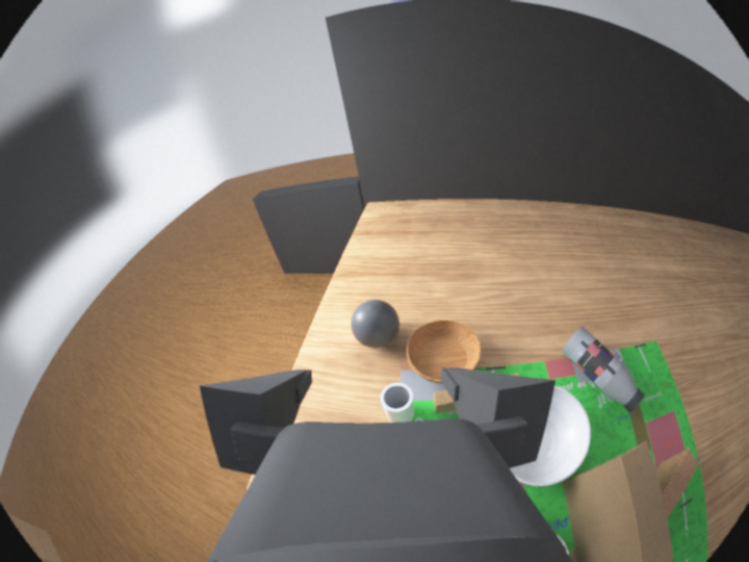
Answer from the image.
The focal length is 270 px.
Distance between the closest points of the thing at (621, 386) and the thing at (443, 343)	12 cm
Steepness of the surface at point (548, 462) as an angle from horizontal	34 deg
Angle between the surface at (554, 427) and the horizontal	34 deg
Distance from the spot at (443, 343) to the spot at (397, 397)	10 cm
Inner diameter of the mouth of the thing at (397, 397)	3 cm
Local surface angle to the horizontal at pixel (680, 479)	0 deg
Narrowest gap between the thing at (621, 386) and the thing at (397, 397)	21 cm
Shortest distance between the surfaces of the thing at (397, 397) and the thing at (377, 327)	7 cm
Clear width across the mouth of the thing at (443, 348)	9 cm
